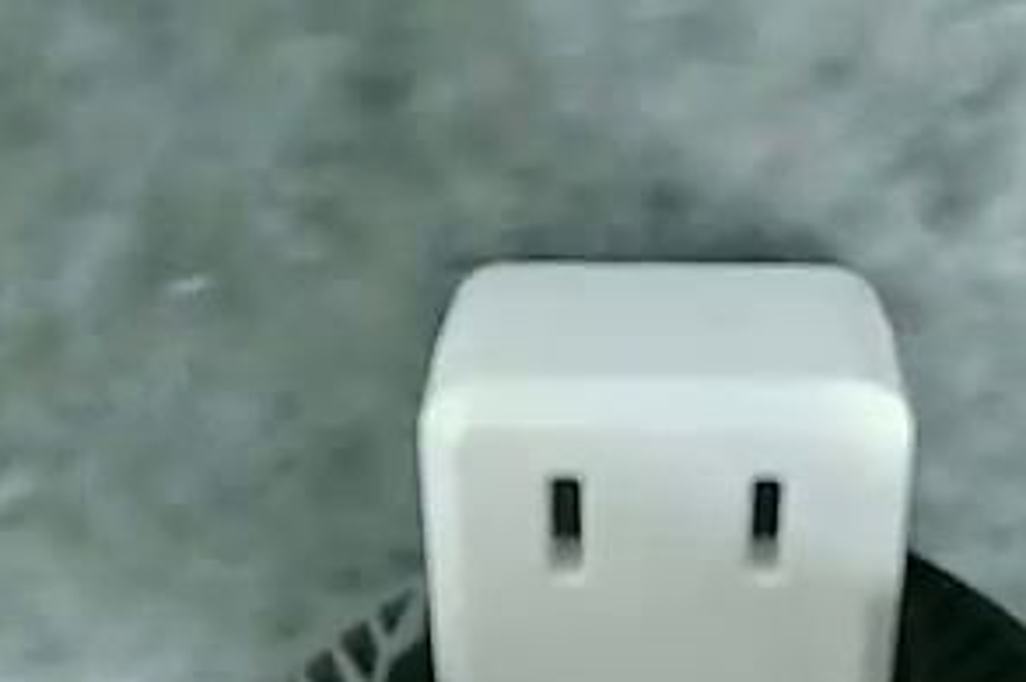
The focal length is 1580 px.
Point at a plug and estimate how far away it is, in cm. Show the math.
Location: (663, 449)
Endpoints: (432, 626), (894, 626)
Apparent size = 894 − 432 = 462 px
Physical size ≈ 3.1 cm
Depth = focal length × physical size / apparent size = 1580 × 3.1 / 462 = 10.6 cm
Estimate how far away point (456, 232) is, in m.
0.110
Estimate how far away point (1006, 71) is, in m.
0.108
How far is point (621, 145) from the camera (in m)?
0.108
